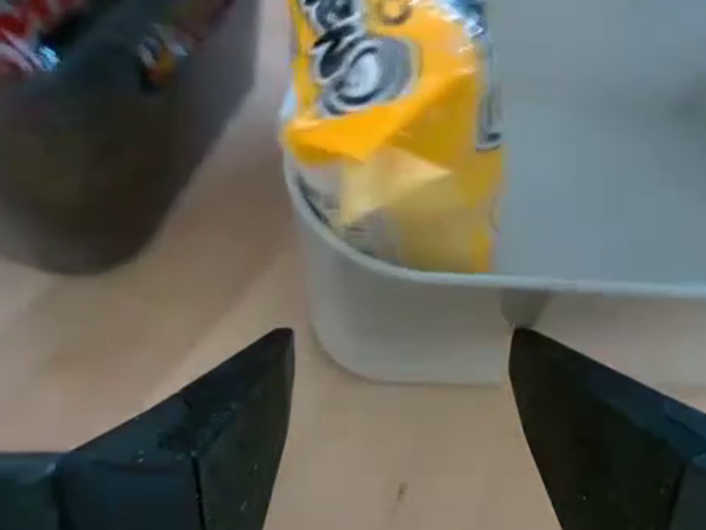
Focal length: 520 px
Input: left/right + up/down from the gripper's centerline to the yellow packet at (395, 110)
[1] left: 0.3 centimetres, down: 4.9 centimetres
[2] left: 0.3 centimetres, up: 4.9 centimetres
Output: [2]
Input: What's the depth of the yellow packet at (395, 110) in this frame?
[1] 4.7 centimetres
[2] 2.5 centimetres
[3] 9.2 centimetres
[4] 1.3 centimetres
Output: [3]
